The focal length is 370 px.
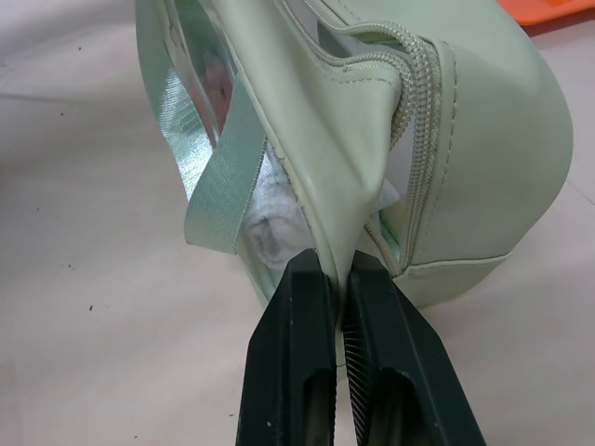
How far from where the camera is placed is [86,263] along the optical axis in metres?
0.220

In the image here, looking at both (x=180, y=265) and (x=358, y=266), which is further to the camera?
(x=180, y=265)

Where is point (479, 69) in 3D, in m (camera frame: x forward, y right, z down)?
(0.085, 0.043, -0.036)

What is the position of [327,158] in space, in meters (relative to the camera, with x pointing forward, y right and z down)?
(0.080, 0.007, -0.014)

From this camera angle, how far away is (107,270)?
8.53 inches

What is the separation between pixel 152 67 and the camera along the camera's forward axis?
18.9cm

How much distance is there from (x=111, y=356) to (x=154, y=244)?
6.7cm

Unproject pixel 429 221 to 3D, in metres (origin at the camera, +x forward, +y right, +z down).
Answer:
(0.108, 0.040, 0.000)

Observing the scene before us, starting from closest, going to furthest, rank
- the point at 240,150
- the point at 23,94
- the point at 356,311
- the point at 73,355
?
the point at 356,311, the point at 240,150, the point at 73,355, the point at 23,94

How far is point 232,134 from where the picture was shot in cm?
10.8

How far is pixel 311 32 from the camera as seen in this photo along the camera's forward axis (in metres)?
0.097

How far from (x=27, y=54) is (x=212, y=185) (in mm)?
344

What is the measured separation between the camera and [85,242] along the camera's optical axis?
0.228m

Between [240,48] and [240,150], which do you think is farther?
[240,150]

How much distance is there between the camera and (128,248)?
0.736 ft

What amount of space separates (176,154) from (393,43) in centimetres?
13.7

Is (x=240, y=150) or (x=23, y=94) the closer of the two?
(x=240, y=150)

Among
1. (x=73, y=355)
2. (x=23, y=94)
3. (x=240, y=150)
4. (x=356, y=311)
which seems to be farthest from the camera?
(x=23, y=94)

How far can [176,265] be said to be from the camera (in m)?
0.217

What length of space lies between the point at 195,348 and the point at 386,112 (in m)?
0.158

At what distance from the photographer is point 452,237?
0.116 metres

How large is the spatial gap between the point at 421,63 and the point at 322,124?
0.026m

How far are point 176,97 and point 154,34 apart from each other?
0.101ft
